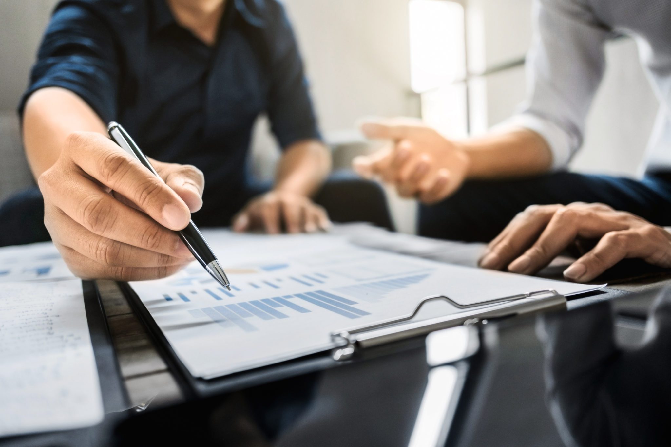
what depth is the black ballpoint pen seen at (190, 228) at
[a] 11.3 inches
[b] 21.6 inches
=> [a] 11.3 inches
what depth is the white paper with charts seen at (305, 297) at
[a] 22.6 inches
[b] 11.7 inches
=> [b] 11.7 inches
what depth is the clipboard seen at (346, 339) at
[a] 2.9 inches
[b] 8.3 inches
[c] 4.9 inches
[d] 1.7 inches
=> [b] 8.3 inches
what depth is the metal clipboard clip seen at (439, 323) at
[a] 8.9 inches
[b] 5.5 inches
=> [a] 8.9 inches
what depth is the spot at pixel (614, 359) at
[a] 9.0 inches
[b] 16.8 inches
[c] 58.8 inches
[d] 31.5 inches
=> [a] 9.0 inches
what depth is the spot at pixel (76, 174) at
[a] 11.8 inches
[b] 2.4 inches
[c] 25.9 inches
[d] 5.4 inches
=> [a] 11.8 inches
